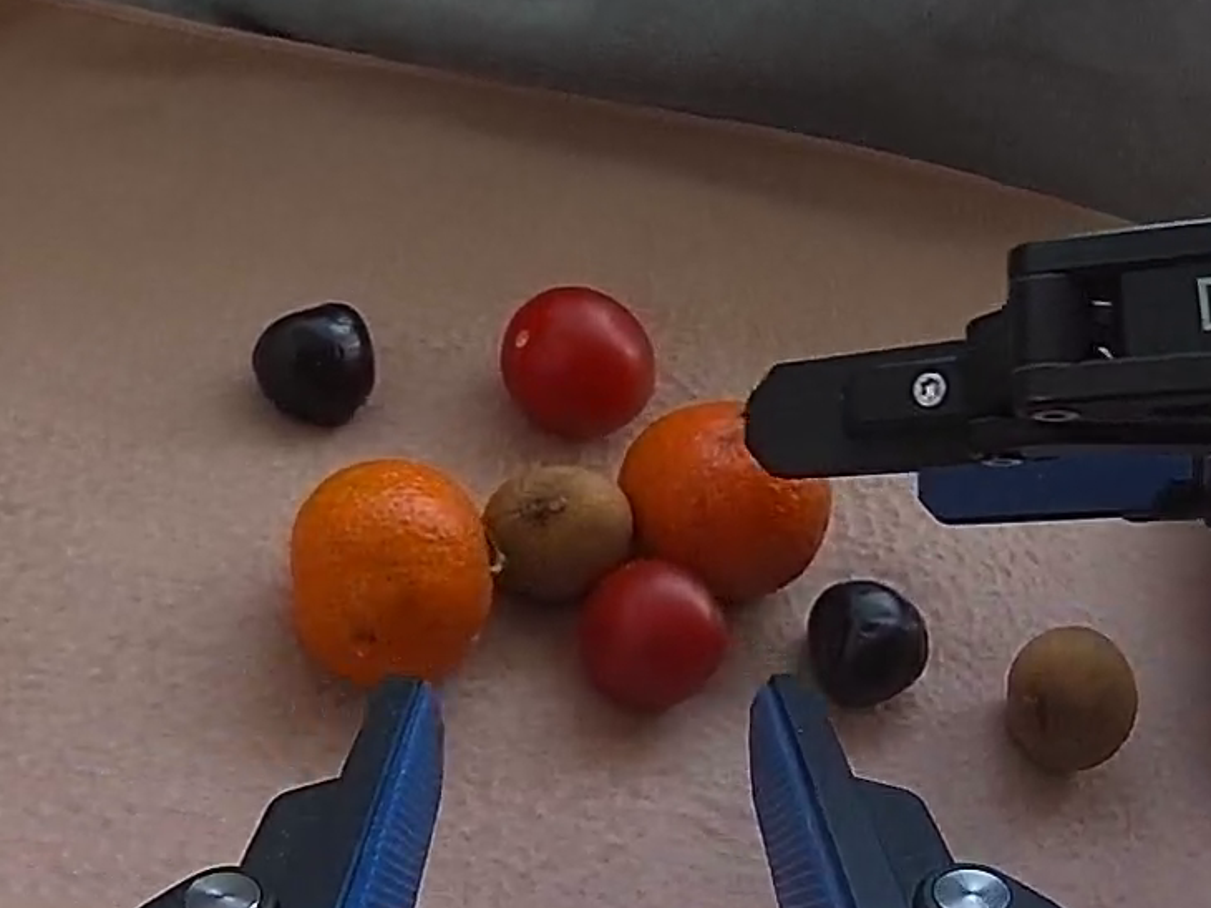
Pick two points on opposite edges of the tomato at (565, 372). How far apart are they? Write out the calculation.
Actual span ≈ 3.1 cm
Edge pixels: (523, 409), (632, 314)
Apparent span = sqrt((632 - 523)^2 + (409 - 314)^2) = 145 px
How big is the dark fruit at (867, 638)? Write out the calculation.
Actual span ≈ 2.4 cm
Edge pixels: (867, 580), (867, 706)
Apparent span = 706 - 580 = 126 px
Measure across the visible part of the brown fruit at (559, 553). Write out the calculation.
Actual span ≈ 2.4 cm
Edge pixels: (559, 465), (559, 601)
Apparent span = 601 - 465 = 136 px
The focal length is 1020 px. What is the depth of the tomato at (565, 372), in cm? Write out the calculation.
Depth = focal length * actual span / apparent span = 1020 * 3.1 / 145 = 21.8 cm
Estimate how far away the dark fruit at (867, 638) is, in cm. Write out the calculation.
Depth = focal length * actual span / apparent span = 1020 * 2.4 / 126 = 19.4 cm
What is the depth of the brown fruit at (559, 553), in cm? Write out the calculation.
Depth = focal length * actual span / apparent span = 1020 * 2.4 / 136 = 18.0 cm
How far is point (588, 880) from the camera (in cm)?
14.9
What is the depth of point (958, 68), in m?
0.301
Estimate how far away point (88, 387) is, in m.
0.191
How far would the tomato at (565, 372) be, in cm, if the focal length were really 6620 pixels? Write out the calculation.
Depth = focal length * actual span / apparent span = 6620 * 3.1 / 145 = 141.5 cm
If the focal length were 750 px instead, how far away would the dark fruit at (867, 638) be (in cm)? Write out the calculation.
Depth = focal length * actual span / apparent span = 750 * 2.4 / 126 = 14.3 cm
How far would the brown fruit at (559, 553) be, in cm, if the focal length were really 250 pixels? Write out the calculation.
Depth = focal length * actual span / apparent span = 250 * 2.4 / 136 = 4.4 cm
